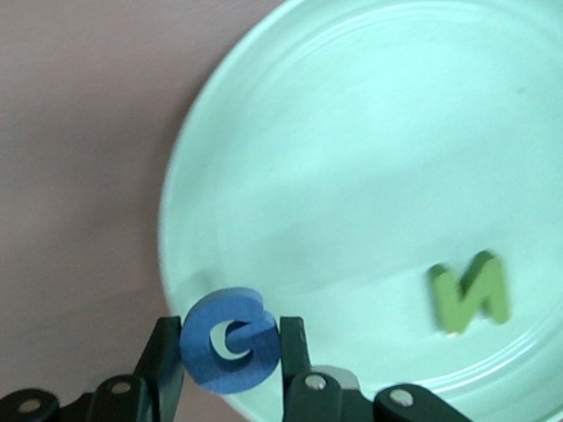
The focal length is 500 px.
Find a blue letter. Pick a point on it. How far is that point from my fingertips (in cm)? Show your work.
Where the fingertips would meet: at (229, 343), depth ≈ 16.4 cm
Blue letter: at (227, 340), depth ≈ 15.0 cm
Forward = object depth − fingertip depth = 15.0 − 16.4 = -1.4 cm
Right of the fingertips ≈ 0.0 cm
Down from the fingertips ≈ -0.6 cm
Straight-line distance = √(forward² + right² + down²) = √((-1.4)² + 0.0² + (-0.6)²) = 1.5 cm
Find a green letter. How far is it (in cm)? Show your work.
Position in the image: (470, 294)
Edges: (433, 302), (507, 283)
Span in the image = √((507 − 433)² + (302 − 283)²) = 76 px
Physical span ≈ 3.2 cm
Depth = focal length × physical span / span in the image = 500 × 3.2 / 76 = 21.1 cm
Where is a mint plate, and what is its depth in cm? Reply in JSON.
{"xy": [362, 108], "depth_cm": 18.8}
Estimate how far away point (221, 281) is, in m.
0.193
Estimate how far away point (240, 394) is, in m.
0.187
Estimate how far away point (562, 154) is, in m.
0.198
